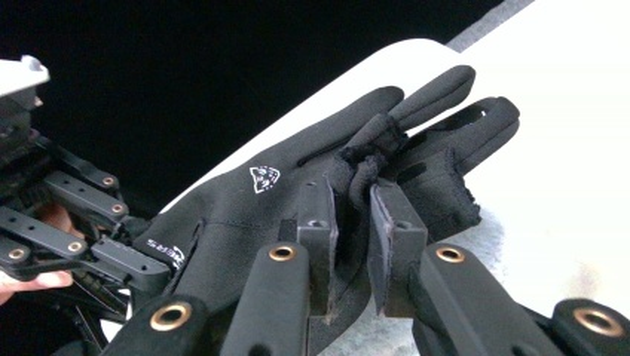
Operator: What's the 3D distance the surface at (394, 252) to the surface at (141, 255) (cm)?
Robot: That's roughly 15.2 cm.
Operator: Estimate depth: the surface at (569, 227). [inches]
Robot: 7.9 in, roughly.
